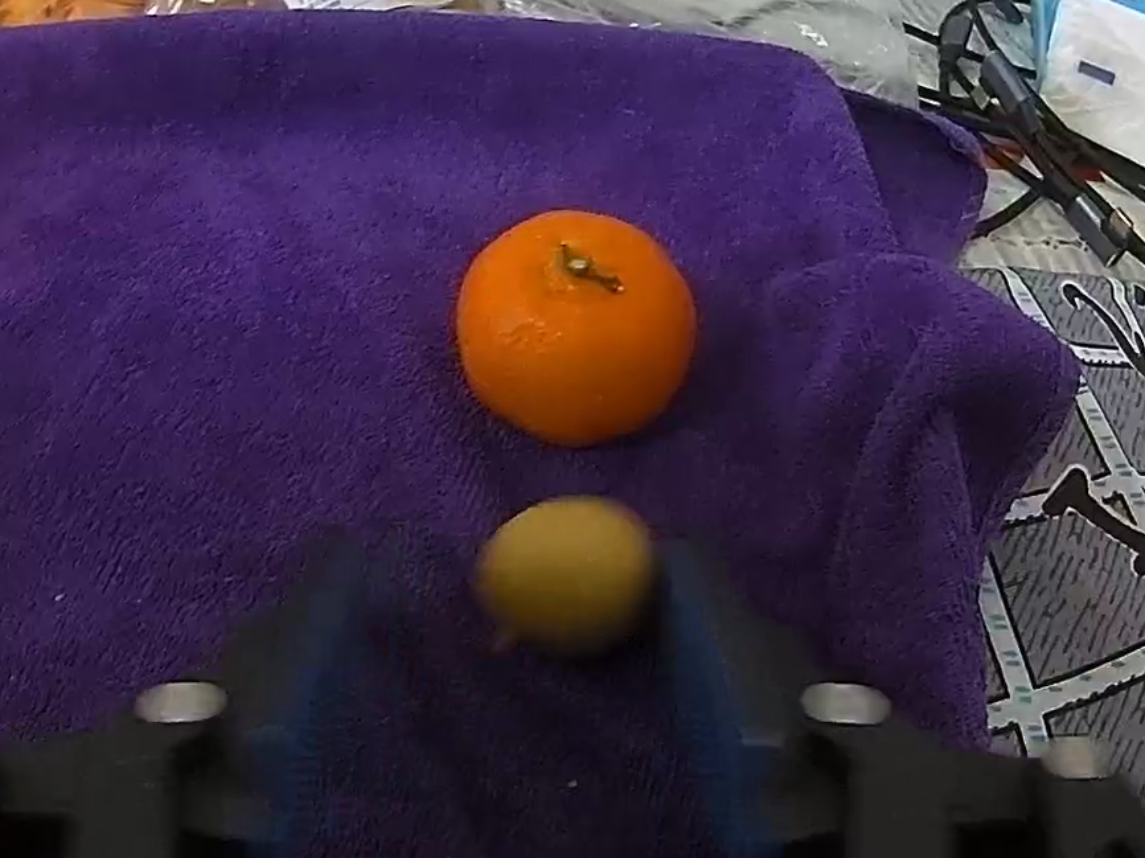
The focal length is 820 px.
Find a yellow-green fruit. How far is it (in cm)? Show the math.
Location: (565, 571)
Edge pixels: (538, 646), (595, 498)
Apparent size = sqrt((595 - 538)^2 + (646 - 498)^2) = 159 px
Real size: about 2.2 cm
Depth = focal length * real size / apparent size = 820 * 2.2 / 159 = 11.3 cm
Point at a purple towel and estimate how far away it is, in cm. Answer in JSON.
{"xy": [132, 279], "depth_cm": 17.6}
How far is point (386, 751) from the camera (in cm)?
10.9
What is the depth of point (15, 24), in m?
0.229
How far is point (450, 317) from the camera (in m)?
0.165
